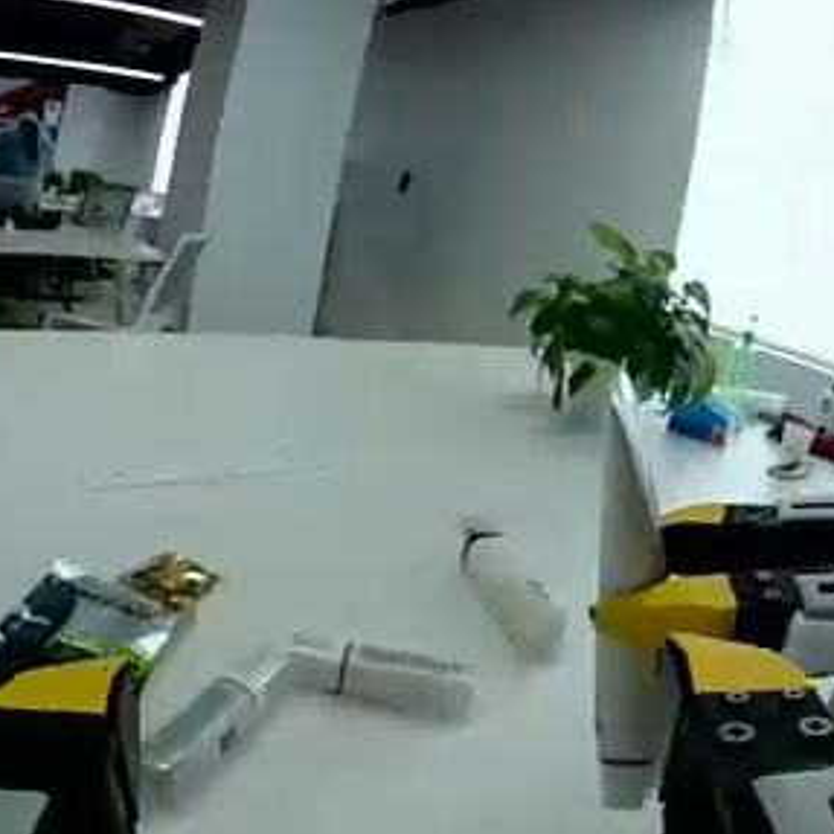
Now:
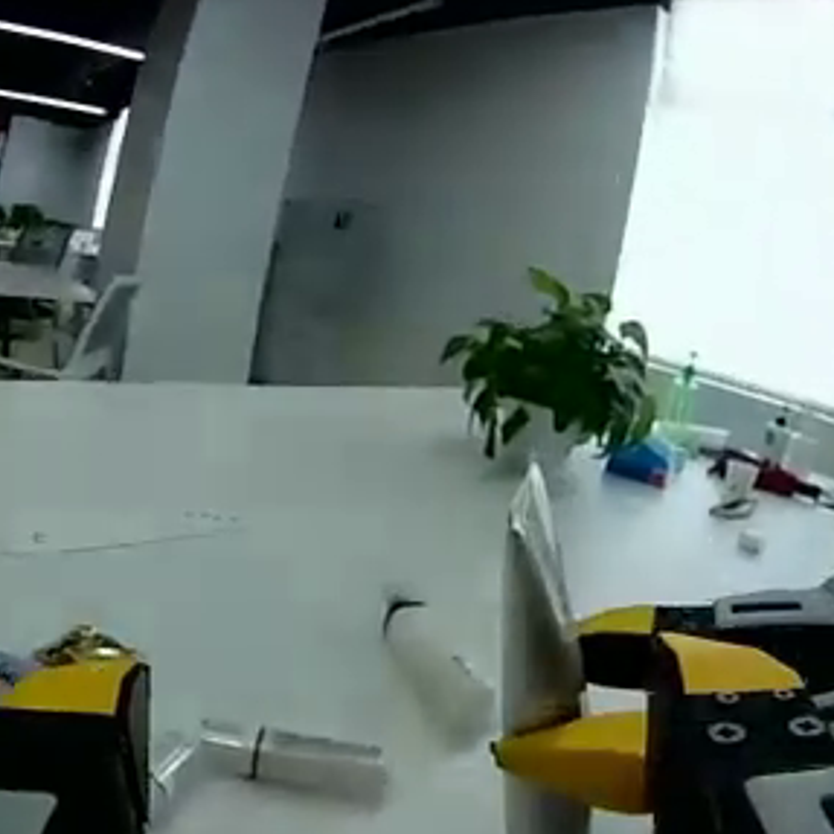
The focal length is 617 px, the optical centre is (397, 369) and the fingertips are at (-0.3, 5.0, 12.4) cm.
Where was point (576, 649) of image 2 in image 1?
[661, 541]
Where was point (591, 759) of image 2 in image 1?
[682, 616]
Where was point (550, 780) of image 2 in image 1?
[643, 640]
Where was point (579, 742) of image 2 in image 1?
[672, 599]
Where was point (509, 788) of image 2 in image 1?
[601, 657]
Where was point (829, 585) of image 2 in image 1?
out of view
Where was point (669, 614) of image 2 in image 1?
[736, 510]
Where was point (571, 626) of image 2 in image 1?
[658, 517]
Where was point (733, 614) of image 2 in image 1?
[793, 510]
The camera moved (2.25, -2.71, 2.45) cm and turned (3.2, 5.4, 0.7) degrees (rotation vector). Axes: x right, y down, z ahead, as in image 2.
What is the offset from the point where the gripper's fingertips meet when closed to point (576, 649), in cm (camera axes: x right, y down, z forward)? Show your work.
Same point in image 1: (661, 541)
Lens distortion: too large to triangulate
Estimated depth ≈ 15.5 cm
Right of the camera ≈ 5.0 cm
Down from the camera ≈ 7.9 cm
Offset = (right, down, depth) − fingertips = (5.0, 7.9, 15.5) − (-0.3, 5.0, 12.4) = (5.3, 2.9, 3.1) cm
Between the fingers? no
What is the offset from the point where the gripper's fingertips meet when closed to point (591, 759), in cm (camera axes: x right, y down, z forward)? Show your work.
Same point in image 1: (682, 616)
Lens distortion: too large to triangulate
Estimated depth ≈ 13.1 cm
Right of the camera ≈ 5.0 cm
Down from the camera ≈ 10.2 cm
Offset = (right, down, depth) − fingertips = (5.0, 10.2, 13.1) − (-0.3, 5.0, 12.4) = (5.3, 5.2, 0.7) cm
Between the fingers? no
